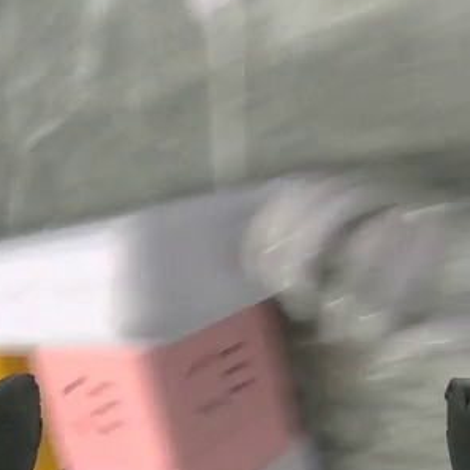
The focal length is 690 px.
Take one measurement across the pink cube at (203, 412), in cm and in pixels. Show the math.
Actual size ≈ 8.5 cm
Opposite edges: (54, 442), (290, 396)
Apparent size = sqrt((290 - 54)^2 + (442 - 396)^2) = 240 px
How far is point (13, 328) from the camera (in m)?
0.205
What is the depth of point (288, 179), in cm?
21.9
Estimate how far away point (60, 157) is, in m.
0.283
